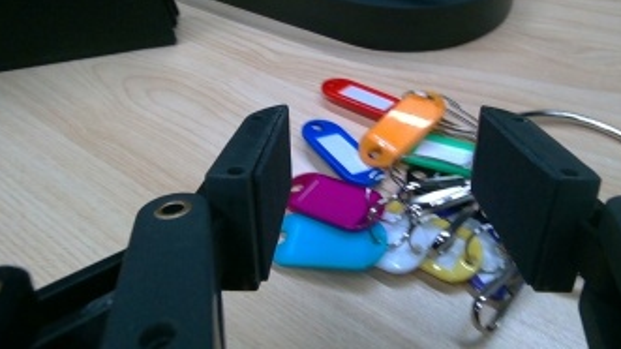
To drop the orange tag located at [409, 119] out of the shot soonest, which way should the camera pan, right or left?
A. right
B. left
B
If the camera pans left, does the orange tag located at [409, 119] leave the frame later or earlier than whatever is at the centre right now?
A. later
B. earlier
B
